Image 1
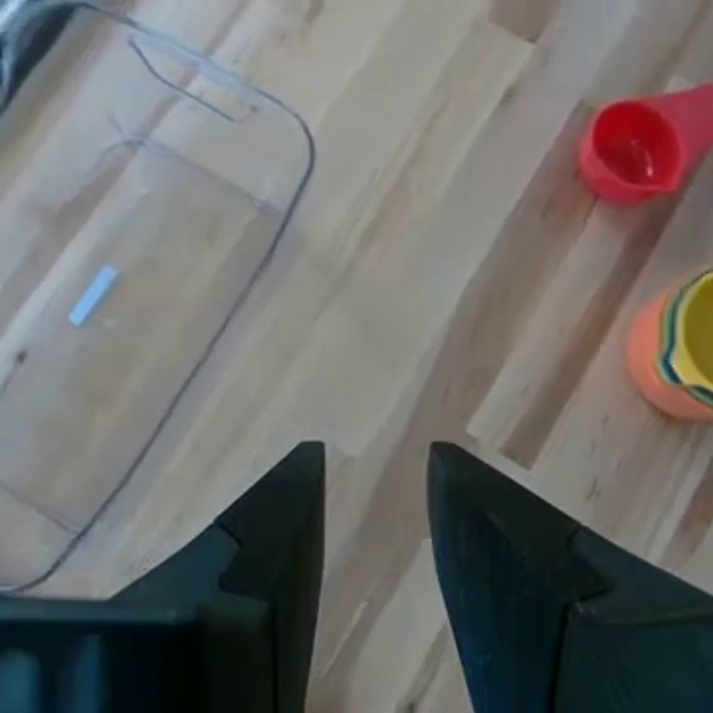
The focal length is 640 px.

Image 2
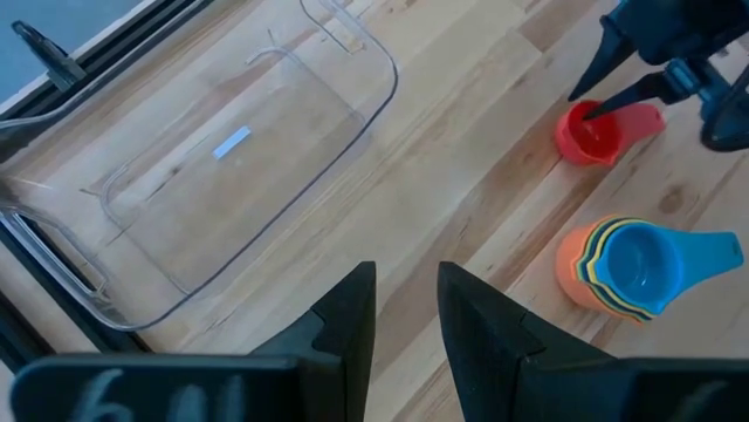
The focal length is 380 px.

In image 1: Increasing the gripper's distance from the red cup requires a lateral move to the left.
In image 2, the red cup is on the right.
